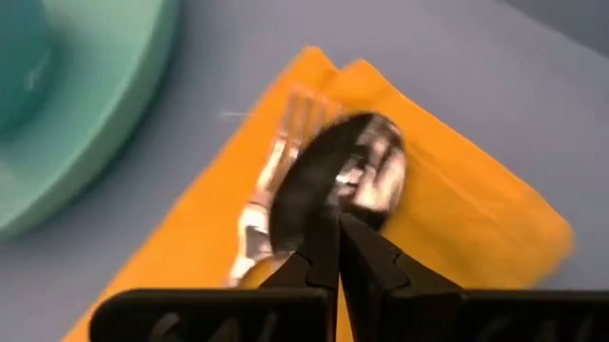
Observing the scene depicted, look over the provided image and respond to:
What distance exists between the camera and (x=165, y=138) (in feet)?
0.52

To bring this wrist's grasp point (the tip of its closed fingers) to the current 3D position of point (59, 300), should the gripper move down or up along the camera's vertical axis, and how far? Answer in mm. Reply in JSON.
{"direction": "down", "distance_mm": 45}

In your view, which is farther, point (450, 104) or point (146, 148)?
point (146, 148)

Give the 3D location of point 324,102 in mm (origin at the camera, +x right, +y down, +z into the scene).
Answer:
(8, -31, 136)

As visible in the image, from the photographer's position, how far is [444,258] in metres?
0.11

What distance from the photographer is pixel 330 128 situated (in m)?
0.12

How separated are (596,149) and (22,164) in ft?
0.90

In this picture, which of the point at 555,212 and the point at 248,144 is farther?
the point at 248,144

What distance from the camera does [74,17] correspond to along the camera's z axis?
0.19m

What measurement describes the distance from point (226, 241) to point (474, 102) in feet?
0.38

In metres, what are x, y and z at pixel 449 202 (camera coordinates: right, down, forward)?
(0.052, 0.011, 0.111)

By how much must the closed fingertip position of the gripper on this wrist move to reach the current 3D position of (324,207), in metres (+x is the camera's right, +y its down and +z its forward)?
(-0.004, -0.006, 0.000)

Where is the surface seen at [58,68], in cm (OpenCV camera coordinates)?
(-15.2, -6.4, 18.7)

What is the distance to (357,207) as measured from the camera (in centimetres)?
10.9

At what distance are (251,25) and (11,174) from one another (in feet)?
0.54

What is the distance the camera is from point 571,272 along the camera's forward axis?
0.10 metres

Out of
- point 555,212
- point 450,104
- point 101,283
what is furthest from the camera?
point 101,283

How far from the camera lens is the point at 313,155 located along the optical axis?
0.378ft

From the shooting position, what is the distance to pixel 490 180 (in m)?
0.11

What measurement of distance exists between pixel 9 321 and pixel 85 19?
17.6 centimetres

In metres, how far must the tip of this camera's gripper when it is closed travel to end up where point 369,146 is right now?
0.03

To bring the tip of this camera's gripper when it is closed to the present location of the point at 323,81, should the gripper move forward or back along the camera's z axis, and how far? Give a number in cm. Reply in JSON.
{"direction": "forward", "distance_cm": 3.1}

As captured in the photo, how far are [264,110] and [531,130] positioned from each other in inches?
4.28

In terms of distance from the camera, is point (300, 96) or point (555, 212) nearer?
point (555, 212)

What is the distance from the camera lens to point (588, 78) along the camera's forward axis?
0.364 feet

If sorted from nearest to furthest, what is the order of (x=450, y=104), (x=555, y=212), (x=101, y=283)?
(x=555, y=212) → (x=450, y=104) → (x=101, y=283)

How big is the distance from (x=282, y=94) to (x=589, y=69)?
12.0 centimetres
